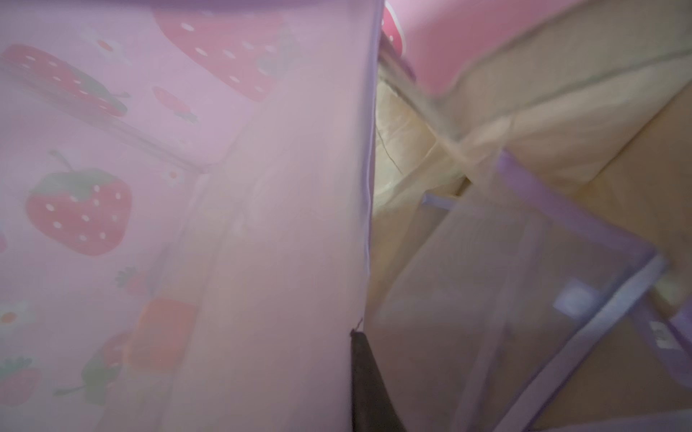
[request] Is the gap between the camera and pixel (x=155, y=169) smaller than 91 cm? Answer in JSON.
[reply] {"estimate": true}
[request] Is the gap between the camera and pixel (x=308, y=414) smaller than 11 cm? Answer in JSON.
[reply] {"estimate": true}
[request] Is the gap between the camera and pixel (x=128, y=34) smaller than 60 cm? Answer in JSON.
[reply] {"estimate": true}
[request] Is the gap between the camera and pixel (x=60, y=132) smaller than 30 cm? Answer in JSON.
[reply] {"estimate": false}
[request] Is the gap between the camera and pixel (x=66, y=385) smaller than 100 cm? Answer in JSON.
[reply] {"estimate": true}
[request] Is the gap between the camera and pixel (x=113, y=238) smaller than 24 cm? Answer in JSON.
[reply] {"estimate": false}
